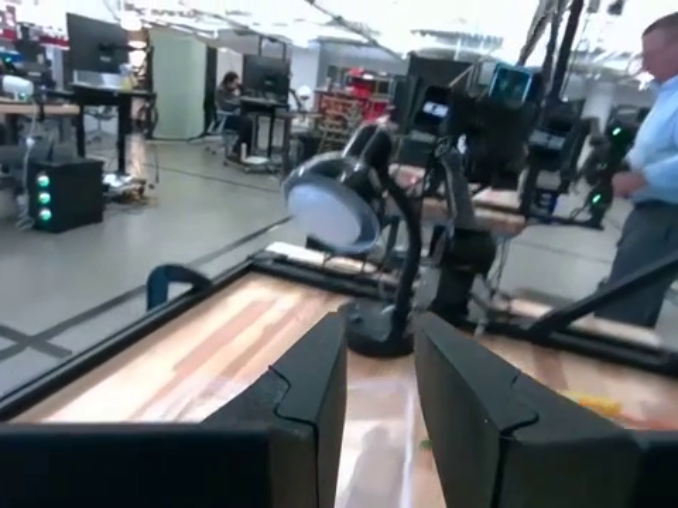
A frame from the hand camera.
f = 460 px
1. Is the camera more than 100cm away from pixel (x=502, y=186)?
No
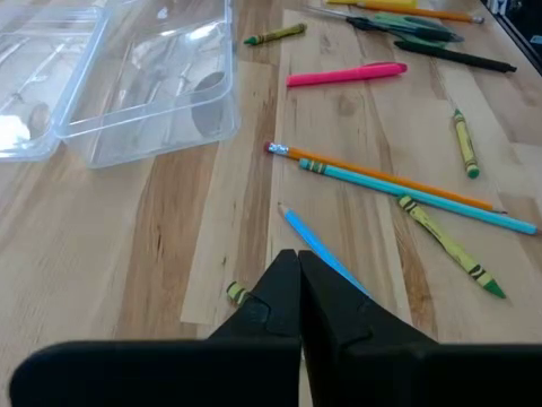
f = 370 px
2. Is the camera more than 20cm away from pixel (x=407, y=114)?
Yes
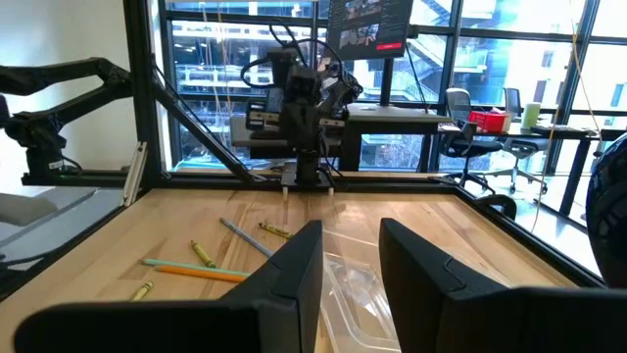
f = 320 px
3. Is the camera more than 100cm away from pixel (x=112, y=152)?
Yes
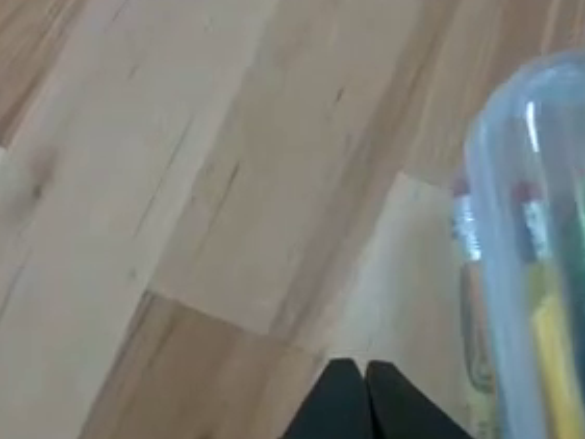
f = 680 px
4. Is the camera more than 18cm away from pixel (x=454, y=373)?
No
